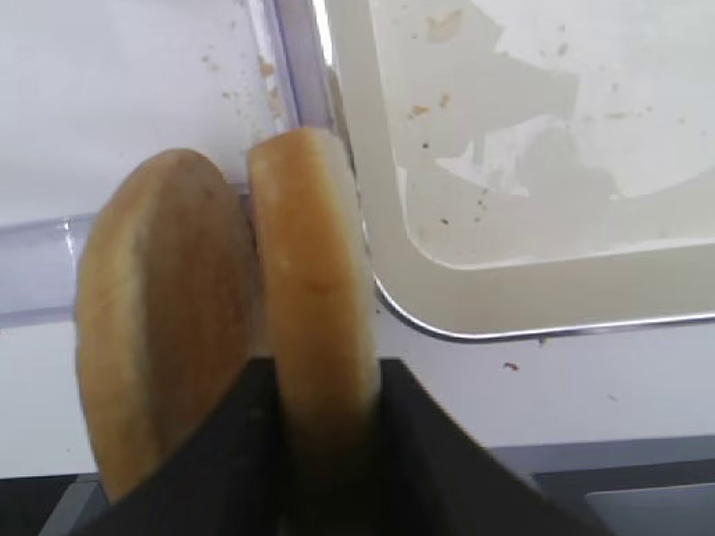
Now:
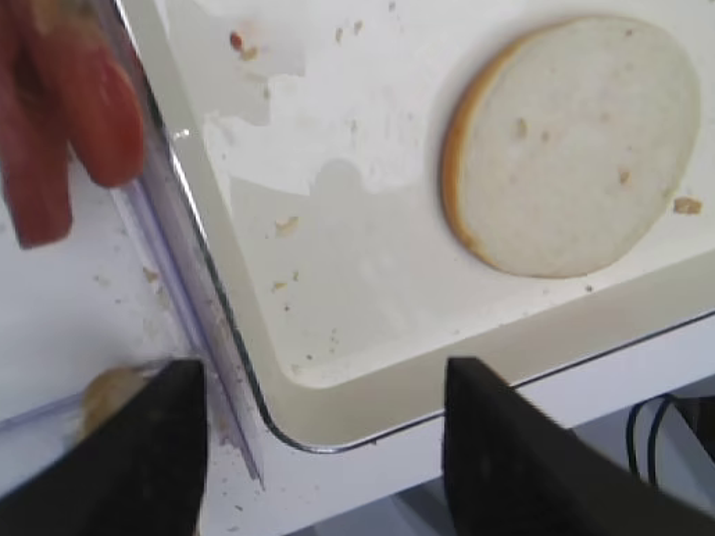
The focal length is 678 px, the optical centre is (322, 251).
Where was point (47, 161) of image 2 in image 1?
out of view
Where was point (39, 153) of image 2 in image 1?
out of view
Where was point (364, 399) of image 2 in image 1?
[507, 292]
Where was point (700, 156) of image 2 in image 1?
out of view
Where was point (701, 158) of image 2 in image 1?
out of view
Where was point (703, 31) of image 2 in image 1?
out of view
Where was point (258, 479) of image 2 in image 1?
hidden
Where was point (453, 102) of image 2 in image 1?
out of view
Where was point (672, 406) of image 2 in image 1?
out of view
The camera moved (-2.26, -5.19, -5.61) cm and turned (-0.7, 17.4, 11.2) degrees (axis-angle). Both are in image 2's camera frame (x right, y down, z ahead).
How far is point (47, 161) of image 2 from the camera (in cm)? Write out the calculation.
In image 1: out of view, so can't triangulate
Estimated depth ~ 16.1 cm
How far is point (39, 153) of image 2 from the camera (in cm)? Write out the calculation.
In image 1: out of view, so can't triangulate
Estimated depth ~ 15.9 cm
